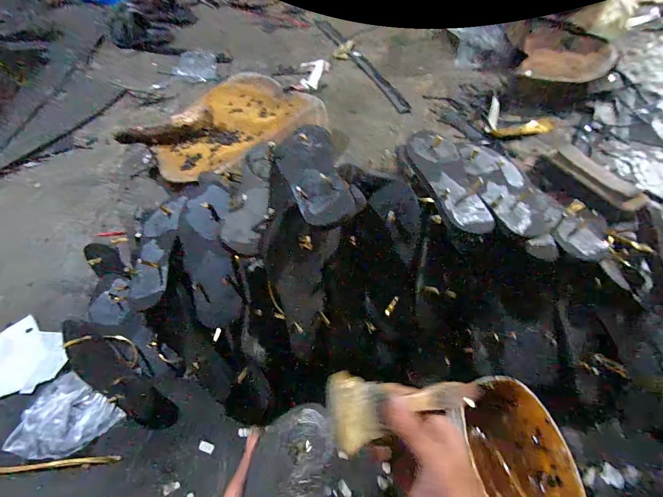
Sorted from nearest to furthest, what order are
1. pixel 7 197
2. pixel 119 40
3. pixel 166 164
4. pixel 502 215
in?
1. pixel 502 215
2. pixel 166 164
3. pixel 7 197
4. pixel 119 40

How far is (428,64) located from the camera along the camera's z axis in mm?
1153

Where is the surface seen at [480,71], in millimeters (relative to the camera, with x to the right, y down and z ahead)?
(514, -612, 1099)

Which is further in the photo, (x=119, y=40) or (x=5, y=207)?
(x=119, y=40)

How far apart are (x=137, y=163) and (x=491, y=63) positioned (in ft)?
4.029

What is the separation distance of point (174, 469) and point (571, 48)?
56.66 inches

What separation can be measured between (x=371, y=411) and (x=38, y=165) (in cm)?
122.1

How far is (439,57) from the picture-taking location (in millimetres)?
1165

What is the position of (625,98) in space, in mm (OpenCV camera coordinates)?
(870, -445, 943)

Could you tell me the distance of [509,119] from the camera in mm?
959

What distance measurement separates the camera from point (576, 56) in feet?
3.134

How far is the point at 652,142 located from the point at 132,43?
5.760 feet

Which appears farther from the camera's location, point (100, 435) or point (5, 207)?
point (5, 207)

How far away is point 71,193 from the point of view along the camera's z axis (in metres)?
1.020

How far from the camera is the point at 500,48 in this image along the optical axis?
3.509 ft

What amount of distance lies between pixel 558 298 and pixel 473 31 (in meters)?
1.049

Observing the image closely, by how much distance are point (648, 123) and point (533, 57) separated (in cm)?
37.9

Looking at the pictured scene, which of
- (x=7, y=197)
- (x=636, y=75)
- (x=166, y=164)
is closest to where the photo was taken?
(x=166, y=164)

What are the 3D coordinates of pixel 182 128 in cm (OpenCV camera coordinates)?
(-41.3, -33.2, 88.1)

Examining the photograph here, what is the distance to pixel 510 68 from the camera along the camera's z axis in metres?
1.049

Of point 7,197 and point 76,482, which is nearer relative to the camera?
point 76,482

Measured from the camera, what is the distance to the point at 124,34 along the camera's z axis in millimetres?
1237

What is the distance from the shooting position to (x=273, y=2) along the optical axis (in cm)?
131.9
